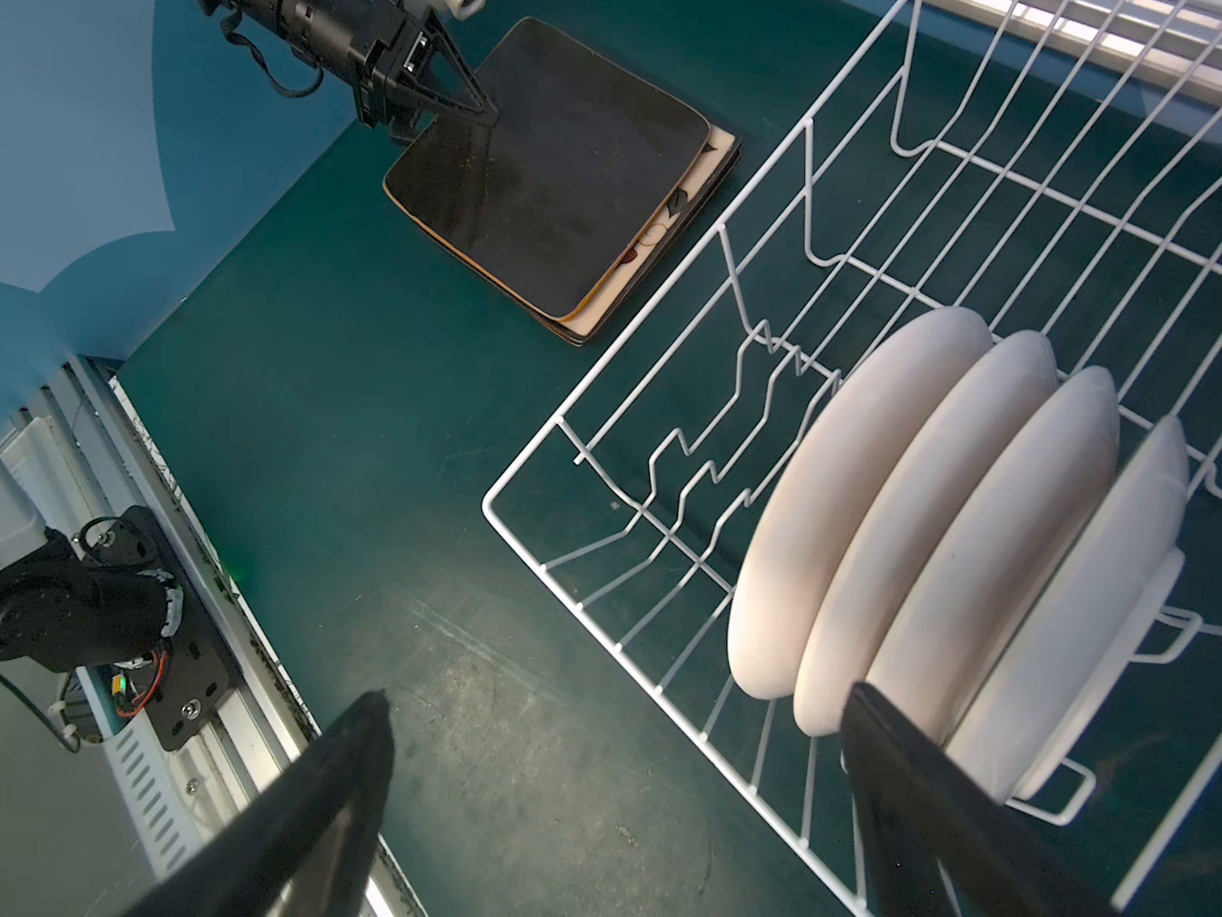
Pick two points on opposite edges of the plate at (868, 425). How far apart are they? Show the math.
True size ≈ 16.4 cm
Opposite edges: (733, 675), (944, 308)
Size in pixels = sqrt((944 - 733)^2 + (675 - 308)^2) = 423 px
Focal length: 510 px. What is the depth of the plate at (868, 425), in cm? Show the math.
Distance from the camera = focal length * true size / size in pixels = 510 * 16.4 / 423 = 19.8 cm
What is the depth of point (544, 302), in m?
0.399
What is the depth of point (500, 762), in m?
0.347
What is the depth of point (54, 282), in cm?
51.9
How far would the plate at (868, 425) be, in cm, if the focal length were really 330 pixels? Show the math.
Distance from the camera = focal length * true size / size in pixels = 330 * 16.4 / 423 = 12.8 cm
